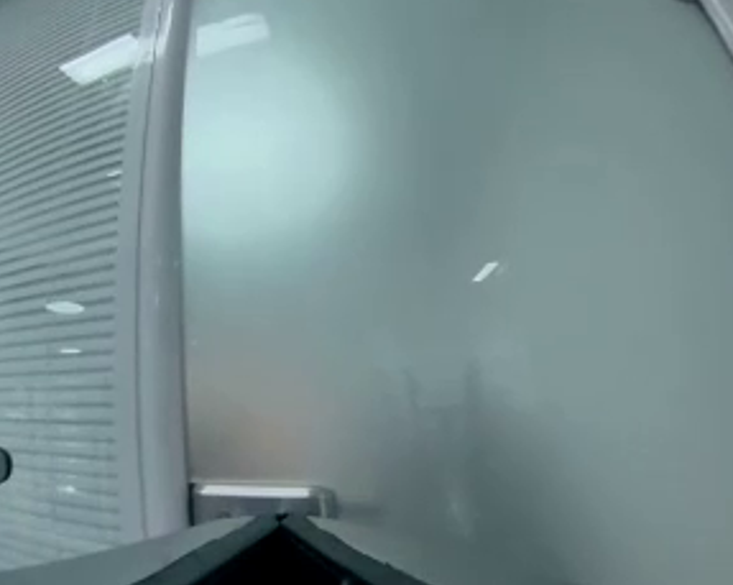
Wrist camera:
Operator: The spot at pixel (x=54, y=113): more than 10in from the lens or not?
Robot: Yes.
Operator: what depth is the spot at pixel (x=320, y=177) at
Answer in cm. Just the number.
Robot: 46.3
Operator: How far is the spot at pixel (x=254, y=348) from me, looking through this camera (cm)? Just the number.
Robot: 41.7
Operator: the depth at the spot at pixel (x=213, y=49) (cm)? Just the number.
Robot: 52.2
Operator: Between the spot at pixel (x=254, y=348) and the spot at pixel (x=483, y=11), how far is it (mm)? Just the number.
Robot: 578
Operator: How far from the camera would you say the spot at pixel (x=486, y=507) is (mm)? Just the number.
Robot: 374
